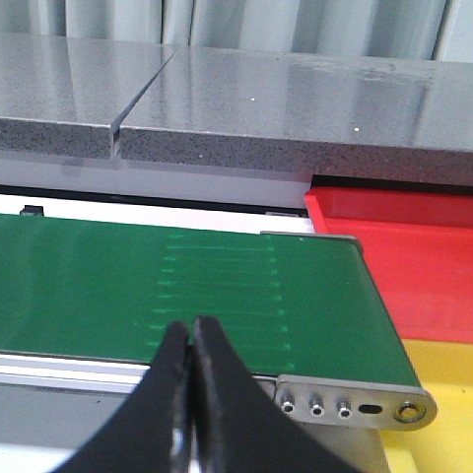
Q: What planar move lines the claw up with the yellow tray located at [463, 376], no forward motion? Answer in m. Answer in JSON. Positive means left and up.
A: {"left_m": -0.186, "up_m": -0.146}
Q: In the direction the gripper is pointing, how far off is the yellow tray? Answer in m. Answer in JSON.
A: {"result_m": 0.184}
